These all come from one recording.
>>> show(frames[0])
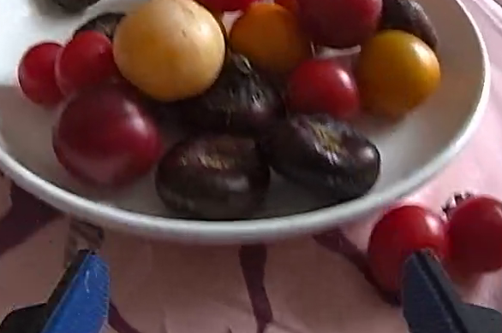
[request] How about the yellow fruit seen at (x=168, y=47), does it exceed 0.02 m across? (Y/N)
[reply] Y
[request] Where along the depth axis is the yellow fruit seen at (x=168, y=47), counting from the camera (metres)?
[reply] 0.184 m.
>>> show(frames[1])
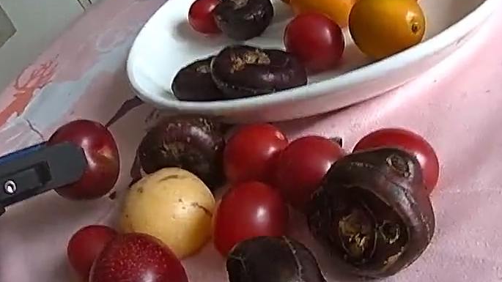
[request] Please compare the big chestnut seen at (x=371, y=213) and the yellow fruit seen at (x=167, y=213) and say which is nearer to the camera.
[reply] It's the big chestnut.
